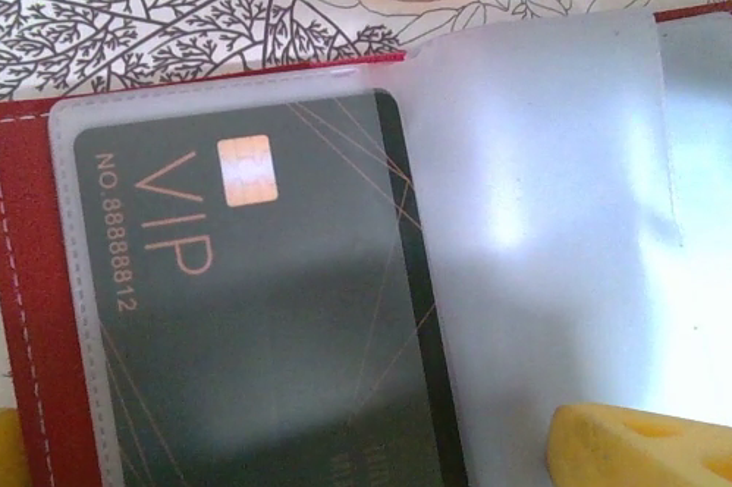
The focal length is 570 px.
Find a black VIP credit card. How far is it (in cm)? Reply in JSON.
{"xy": [283, 411], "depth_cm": 9.1}
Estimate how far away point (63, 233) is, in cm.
9.0
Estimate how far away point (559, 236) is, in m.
0.096
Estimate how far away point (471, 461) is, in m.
0.097
